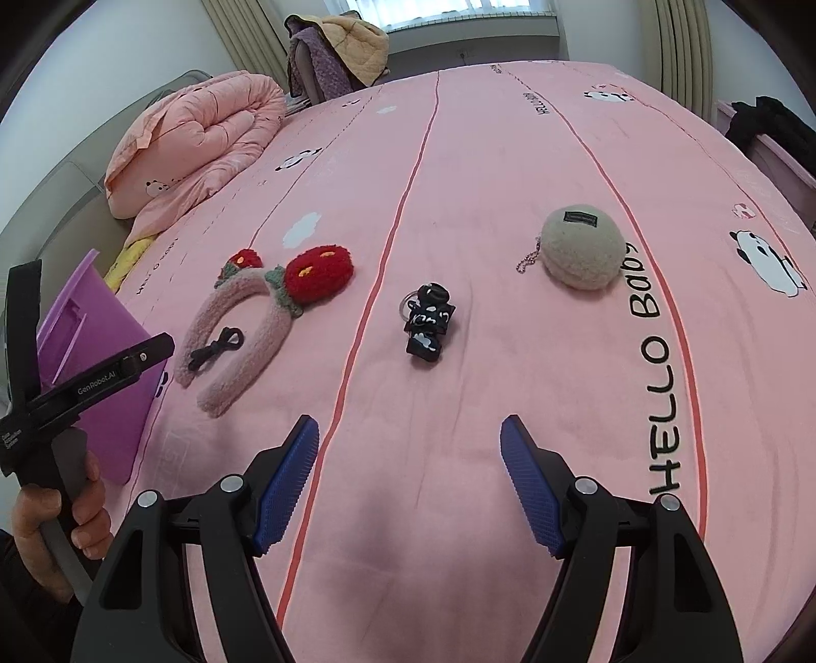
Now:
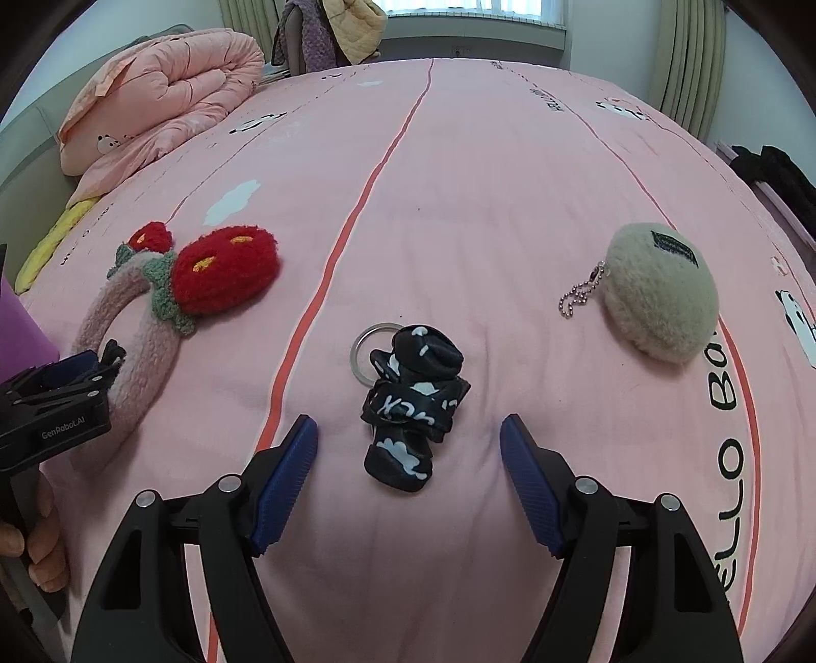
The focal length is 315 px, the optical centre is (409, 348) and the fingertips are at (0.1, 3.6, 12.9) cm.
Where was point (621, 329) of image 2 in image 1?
[551, 274]
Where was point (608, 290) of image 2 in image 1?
[542, 253]
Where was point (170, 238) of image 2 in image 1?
[259, 259]
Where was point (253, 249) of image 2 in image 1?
[336, 259]
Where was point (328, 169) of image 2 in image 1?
[370, 199]
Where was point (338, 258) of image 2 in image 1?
[386, 260]
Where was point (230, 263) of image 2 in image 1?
[323, 269]
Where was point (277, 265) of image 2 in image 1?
[352, 267]
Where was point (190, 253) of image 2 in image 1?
[295, 265]
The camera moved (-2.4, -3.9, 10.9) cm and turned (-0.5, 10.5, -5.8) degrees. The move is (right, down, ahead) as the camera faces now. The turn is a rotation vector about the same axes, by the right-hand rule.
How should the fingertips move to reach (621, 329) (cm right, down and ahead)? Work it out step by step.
Match in image 1: (551, 274)
Lens distortion: too large to triangulate
Estimated depth ≈ 11.7 cm
Right of the camera ≈ 9.4 cm
Down from the camera ≈ -0.9 cm
Offset = (right, down, depth) - fingertips = (9.4, -0.9, 11.7) - (0.1, 3.6, 12.9) = (9.3, -4.5, -1.2) cm
Would the fingertips close on that exact spot? no
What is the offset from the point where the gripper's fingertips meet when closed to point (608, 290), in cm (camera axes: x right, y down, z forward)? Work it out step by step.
Match in image 1: (542, 253)
Lens distortion: too large to triangulate
Estimated depth ≈ 12.1 cm
Right of the camera ≈ 9.1 cm
Down from the camera ≈ -2.7 cm
Offset = (right, down, depth) - fingertips = (9.1, -2.7, 12.1) - (0.1, 3.6, 12.9) = (9.0, -6.3, -0.8) cm
Would the fingertips close on that exact spot? no
